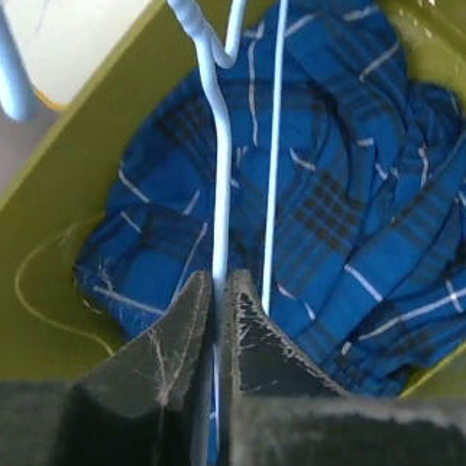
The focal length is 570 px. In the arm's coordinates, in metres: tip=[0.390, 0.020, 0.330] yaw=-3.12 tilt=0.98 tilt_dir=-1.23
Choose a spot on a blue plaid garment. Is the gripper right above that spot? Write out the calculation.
Blue plaid garment: at (395, 236)
Spot straight below the gripper: (394, 250)
Gap right in the picture ≈ 0.001 m
Gap up in the picture ≈ 0.009 m
Picture right, in the arm's axes = (cos(yaw), sin(yaw)) = (cos(-3.12), sin(-3.12)) = (-1.000, -0.022)
Picture up, in the arm's axes = (-sin(yaw), cos(yaw)) = (0.022, -1.000)
Move = gap right · picture right + gap up · picture up = 0.001 · (-1.000, -0.022) + 0.009 · (0.022, -1.000) = (-0.001, -0.009) m
New position = tip + move = (0.390, 0.020) + (-0.001, -0.009) = (0.389, 0.011) m
Length of the move = √((-0.001)² + (-0.009)²) = 0.009 m
Lined up (within 0.02 m)? 0.009 < 0.02, so yes
